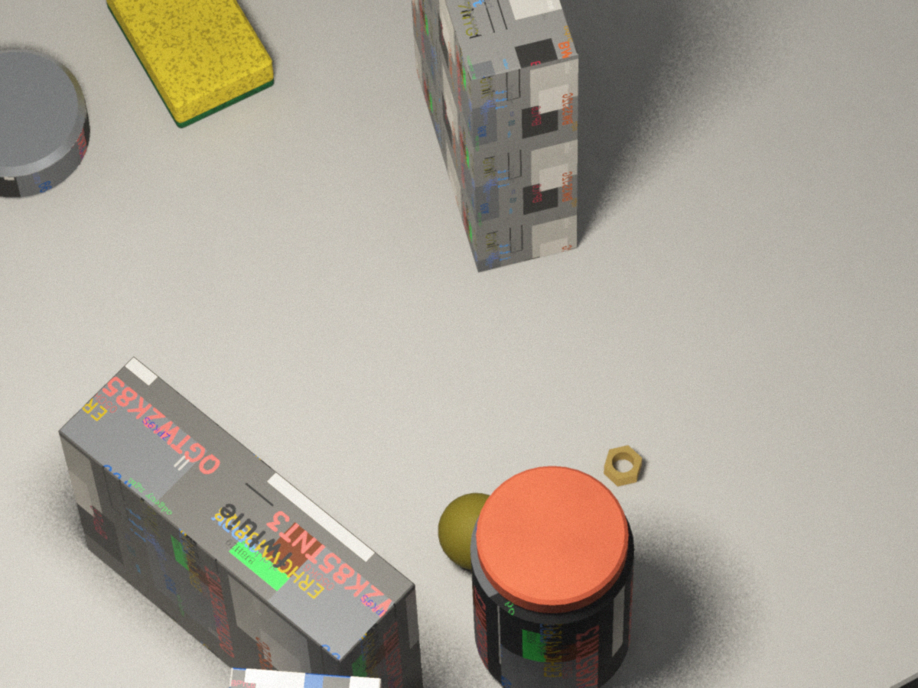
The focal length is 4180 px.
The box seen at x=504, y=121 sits 2.27 m from the camera.
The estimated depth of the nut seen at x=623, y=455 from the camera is 2.36 m.
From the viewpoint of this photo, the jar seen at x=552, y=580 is 2.18 m away.
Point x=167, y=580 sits 2.27 m from the camera.
